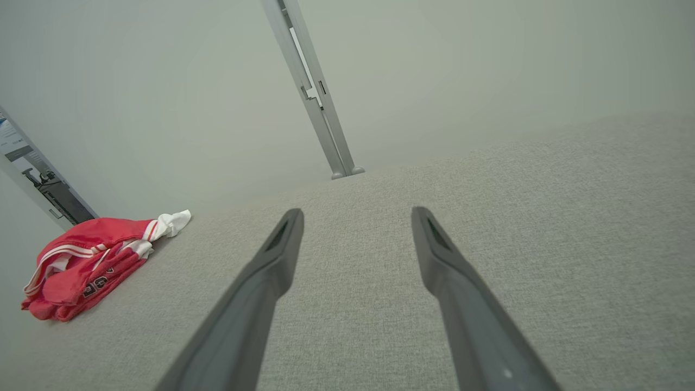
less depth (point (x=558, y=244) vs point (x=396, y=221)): Point (x=558, y=244)
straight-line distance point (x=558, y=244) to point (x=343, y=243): 20.4 cm
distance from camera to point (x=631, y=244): 20.1 cm
